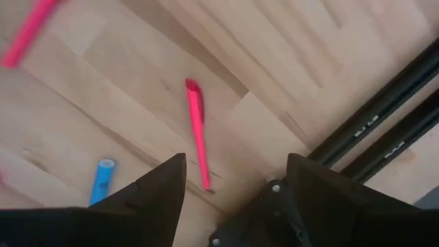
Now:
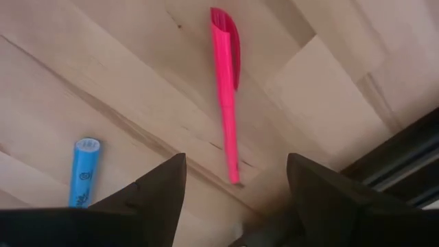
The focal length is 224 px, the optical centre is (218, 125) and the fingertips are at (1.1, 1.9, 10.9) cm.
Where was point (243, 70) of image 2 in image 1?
[207, 112]
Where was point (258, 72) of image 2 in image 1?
[216, 113]
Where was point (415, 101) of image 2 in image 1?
[319, 129]
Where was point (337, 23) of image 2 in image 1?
[260, 84]
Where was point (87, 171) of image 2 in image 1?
[104, 182]
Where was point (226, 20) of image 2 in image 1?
[195, 84]
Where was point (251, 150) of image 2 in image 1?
[217, 164]
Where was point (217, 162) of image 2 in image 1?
[194, 174]
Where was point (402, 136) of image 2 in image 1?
[316, 152]
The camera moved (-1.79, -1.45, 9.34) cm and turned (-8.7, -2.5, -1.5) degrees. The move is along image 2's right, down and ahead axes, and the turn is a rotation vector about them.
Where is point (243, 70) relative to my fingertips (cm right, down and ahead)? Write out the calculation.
Same point in image 1: (207, 112)
Lens distortion: small
Without the rotation = (207, 112) rotated by (8.7, 2.5, 1.5) degrees = (217, 77)
Disparity in x = 217 - 243 = -26 px
Pixels from centre = 217 - 218 = -1 px
Depth = (focal length * move right - pixels from centre * move ahead) / disparity = (224 * (-1.79) - (-1) * 9.34) / (-26) = (-400.96 - (-9.34)) / (-26) = -391.62 / (-26) = 15.1 cm
Right of the camera = (x - centre x) * depth / focal length = (243 - 218) * 15.1 / 224 = 1.7 cm
Down from the camera = (y - centre y) * depth / focal length = (70 - 125) * 15.1 / 224 = -3.7 cm
Offset = (right, down, depth) - fingertips = (1.7, -3.7, 15.1) - (1.1, 1.9, 10.9) = (0.6, -5.6, 4.2) cm
Between the fingers? no
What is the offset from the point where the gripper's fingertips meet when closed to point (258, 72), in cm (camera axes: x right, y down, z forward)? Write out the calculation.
Same point in image 1: (216, 113)
Lens distortion: small
Without the rotation = (216, 113) rotated by (8.7, 2.5, 1.5) degrees = (227, 78)
Disparity in x = 227 - 258 = -31 px
Pixels from centre = 227 - 218 = 9 px
Depth = (focal length * move right - pixels from centre * move ahead) / disparity = (224 * (-1.79) - 9 * 9.34) / (-31) = (-400.96 - 84.06) / (-31) = -485.02 / (-31) = 15.6 cm
Right of the camera = (x - centre x) * depth / focal length = (258 - 218) * 15.6 / 224 = 2.8 cm
Down from the camera = (y - centre y) * depth / focal length = (72 - 125) * 15.6 / 224 = -3.7 cm
Offset = (right, down, depth) - fingertips = (2.8, -3.7, 15.6) - (1.1, 1.9, 10.9) = (1.7, -5.6, 4.7) cm
Between the fingers? no
